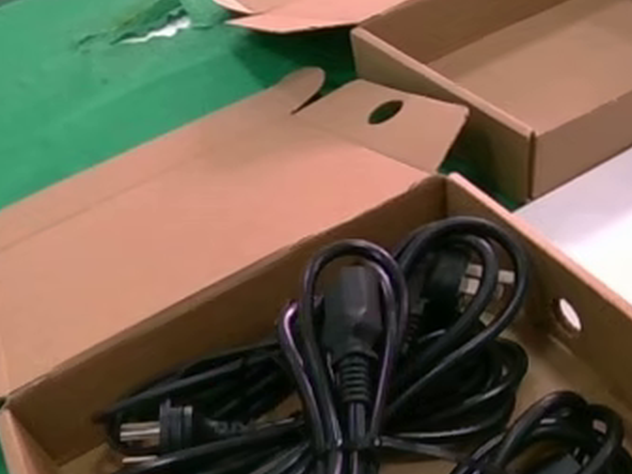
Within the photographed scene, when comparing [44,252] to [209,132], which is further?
[209,132]

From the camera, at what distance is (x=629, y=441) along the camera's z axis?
0.312m

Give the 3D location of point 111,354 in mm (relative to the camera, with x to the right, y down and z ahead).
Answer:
(-95, 55, 341)

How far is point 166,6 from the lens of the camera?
2.338 feet

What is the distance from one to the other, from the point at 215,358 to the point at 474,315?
0.121m

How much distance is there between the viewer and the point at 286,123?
511 mm

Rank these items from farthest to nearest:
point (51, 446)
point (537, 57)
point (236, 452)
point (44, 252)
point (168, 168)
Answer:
1. point (537, 57)
2. point (168, 168)
3. point (44, 252)
4. point (51, 446)
5. point (236, 452)

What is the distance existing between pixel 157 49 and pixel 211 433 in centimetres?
43.3

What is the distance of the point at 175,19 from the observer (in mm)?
692

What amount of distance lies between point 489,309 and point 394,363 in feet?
0.300

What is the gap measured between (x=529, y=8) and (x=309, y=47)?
17.9 cm

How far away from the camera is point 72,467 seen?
34.8 centimetres

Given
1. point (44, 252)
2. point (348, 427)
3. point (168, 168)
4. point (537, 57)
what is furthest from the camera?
point (537, 57)

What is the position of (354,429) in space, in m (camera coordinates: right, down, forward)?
(0.013, 0.065, 0.249)

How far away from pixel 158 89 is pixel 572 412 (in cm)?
42.5

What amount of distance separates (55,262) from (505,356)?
254 millimetres

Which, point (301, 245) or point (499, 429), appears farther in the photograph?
point (301, 245)

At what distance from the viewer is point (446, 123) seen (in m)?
0.419

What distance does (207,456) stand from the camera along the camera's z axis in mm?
298

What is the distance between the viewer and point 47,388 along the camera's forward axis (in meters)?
0.331

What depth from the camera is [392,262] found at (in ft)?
1.014

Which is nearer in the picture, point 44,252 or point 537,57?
point 44,252

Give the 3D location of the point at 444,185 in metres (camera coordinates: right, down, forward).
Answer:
(0.067, -0.027, 0.388)
